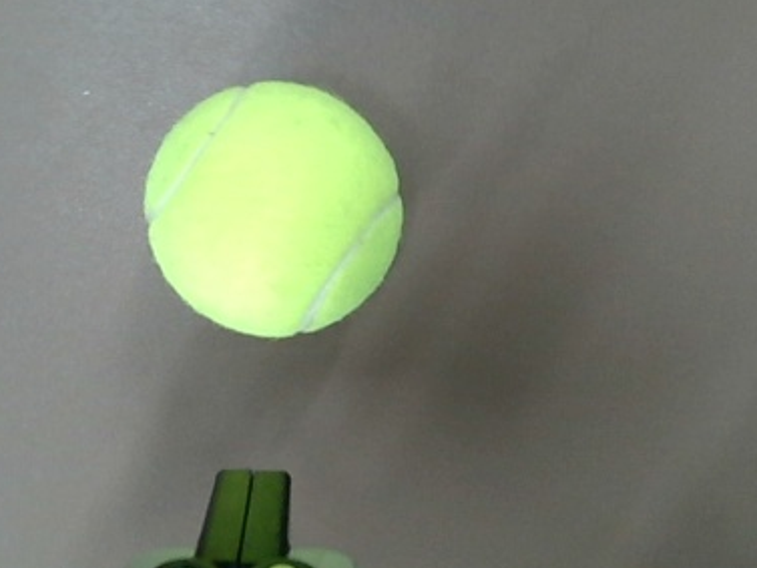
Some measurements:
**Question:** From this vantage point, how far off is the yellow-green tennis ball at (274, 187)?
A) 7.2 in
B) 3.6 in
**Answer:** A

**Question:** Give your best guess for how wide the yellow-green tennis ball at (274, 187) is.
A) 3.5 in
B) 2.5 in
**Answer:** B

